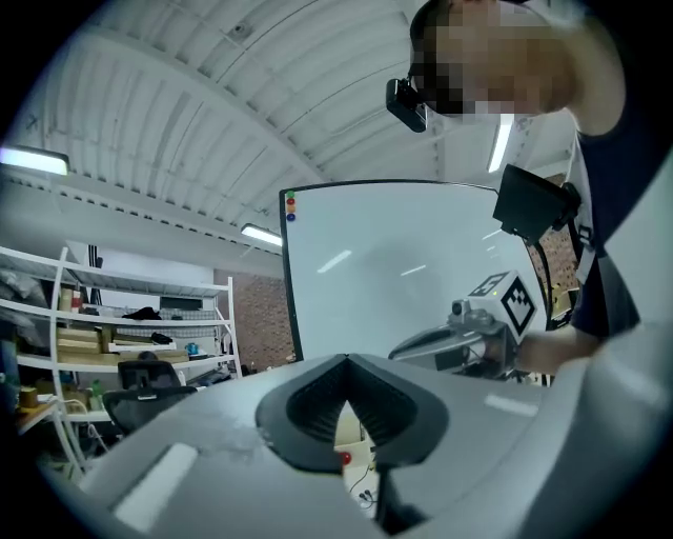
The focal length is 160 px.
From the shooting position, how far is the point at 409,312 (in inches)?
17.09

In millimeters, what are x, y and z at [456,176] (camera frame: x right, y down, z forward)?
(1807, -1528, 1951)

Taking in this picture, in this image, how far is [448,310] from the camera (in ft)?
1.448

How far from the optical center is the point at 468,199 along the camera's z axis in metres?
0.598

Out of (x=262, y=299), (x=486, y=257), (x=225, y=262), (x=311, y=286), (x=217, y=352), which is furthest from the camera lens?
(x=262, y=299)

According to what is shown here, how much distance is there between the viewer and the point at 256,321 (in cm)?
396.6

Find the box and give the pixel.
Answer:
(347, 422)

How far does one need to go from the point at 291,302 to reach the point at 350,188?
44.7 cm

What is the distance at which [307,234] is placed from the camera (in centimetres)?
48.3

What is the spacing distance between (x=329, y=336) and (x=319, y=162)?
6.029 ft

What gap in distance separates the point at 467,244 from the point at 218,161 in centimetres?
211.6

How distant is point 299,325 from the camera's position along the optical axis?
405 millimetres

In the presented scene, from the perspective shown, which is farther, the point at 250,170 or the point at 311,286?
the point at 250,170

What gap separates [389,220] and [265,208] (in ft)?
6.766

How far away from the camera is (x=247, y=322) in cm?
409.3

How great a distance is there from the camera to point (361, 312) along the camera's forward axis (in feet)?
1.401

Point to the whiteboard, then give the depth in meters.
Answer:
(400, 275), 0.464 meters

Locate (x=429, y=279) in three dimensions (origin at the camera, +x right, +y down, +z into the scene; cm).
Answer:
(27.7, 2.0, 46.7)

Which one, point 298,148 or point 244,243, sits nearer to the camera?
point 298,148
